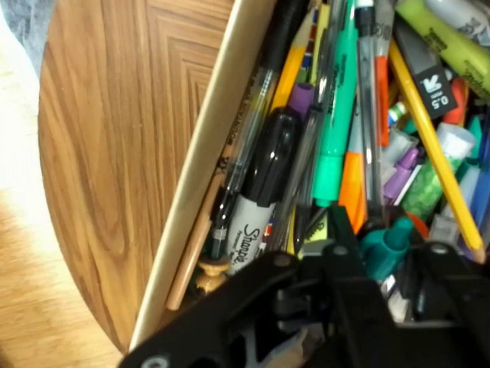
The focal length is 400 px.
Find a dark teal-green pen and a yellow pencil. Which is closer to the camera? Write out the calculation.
Dark teal-green pen: at (387, 251), depth ≈ 14.4 cm
Yellow pencil: at (435, 150), depth ≈ 20.2 cm
Compare the depths: 14.4 < 20.2
Answer: dark teal-green pen
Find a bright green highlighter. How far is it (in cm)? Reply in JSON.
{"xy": [340, 100], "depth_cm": 19.6}
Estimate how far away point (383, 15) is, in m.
0.19
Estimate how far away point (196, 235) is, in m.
0.20
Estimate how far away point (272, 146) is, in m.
0.19
